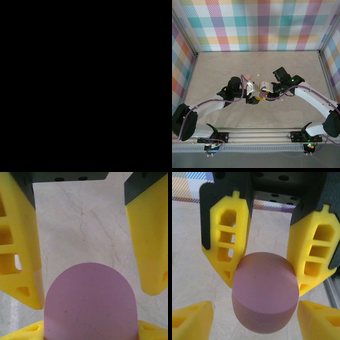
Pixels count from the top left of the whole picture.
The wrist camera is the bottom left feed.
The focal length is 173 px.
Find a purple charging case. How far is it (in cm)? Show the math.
Location: (90, 318)
Edge pixels: (44, 316), (136, 316)
Size in pixels = 136 - 44 = 92 px
Physical size ≈ 3.8 cm
Distance from the camera = focal length · physical size / size in pixels = 173 · 3.8 / 92 = 7.1 cm
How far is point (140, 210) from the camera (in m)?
0.094
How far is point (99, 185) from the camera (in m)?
0.316
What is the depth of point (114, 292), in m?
0.073
